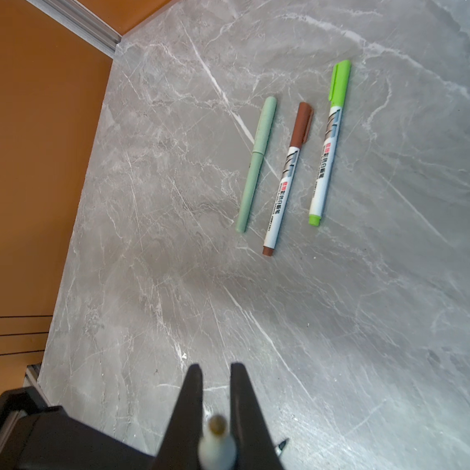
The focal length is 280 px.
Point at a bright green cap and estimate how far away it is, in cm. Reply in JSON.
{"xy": [341, 67], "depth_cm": 24.9}
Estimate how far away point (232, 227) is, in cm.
31.0
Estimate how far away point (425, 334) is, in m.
0.184
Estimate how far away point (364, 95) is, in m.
0.242
